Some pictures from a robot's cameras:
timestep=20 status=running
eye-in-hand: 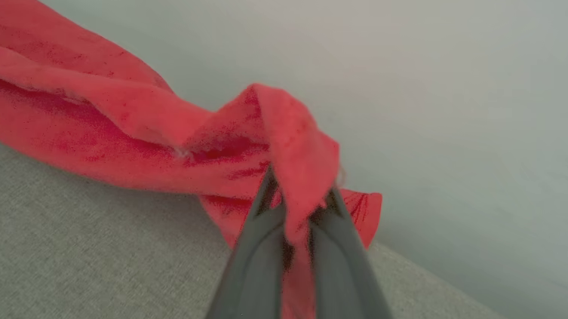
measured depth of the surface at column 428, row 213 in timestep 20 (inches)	15.6
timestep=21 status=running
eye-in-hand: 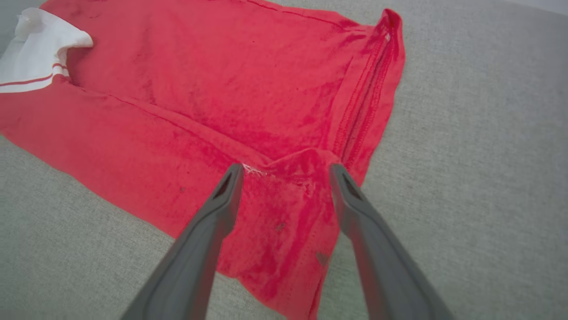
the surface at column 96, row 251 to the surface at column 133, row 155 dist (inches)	3.0
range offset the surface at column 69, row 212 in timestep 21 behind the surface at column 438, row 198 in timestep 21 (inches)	0.9
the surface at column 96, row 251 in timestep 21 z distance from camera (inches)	6.1
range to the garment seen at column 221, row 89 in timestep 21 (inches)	7.4
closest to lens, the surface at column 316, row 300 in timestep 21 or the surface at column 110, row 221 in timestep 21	surface at column 316, row 300 in timestep 21
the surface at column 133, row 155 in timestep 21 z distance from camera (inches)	6.6
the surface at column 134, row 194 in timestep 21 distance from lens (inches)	6.3
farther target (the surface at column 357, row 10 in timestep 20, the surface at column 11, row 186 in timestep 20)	surface at column 357, row 10 in timestep 20
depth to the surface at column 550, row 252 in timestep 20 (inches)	13.8
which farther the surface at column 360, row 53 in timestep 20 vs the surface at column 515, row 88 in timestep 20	surface at column 360, row 53 in timestep 20
